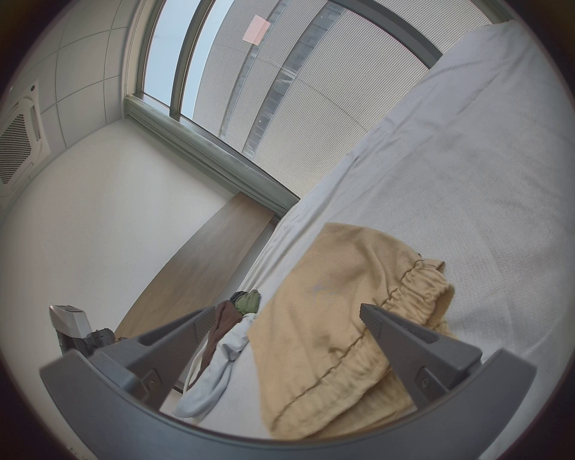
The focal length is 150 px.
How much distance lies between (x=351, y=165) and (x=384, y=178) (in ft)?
0.962

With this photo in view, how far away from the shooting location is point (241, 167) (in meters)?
1.196

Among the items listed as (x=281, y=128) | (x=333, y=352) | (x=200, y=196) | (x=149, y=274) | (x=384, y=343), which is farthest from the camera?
(x=200, y=196)

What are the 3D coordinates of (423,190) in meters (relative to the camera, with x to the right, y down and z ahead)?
(0.176, -0.052, 0.158)

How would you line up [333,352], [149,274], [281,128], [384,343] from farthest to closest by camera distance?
[281,128], [149,274], [333,352], [384,343]

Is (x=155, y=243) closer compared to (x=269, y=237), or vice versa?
(x=155, y=243)

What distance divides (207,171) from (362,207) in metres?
1.483

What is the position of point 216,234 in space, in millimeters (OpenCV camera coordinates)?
(-525, 25, 1085)

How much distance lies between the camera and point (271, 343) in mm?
182

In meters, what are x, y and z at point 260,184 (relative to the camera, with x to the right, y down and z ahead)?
(-0.216, -0.381, 1.243)

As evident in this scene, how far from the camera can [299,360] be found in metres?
0.130

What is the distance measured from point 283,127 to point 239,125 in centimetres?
40.8

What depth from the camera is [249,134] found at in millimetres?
1154

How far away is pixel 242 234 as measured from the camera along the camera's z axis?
1.182 metres

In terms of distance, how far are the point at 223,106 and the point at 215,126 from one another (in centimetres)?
22.6

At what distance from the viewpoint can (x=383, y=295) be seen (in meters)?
0.120

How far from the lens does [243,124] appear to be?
1.112 m

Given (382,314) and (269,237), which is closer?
(382,314)

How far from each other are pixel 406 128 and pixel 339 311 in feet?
1.481

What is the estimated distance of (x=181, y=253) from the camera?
0.905 m

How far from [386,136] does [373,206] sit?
33.5 centimetres

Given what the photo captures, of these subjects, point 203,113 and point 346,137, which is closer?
point 346,137

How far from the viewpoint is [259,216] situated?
1.341 metres
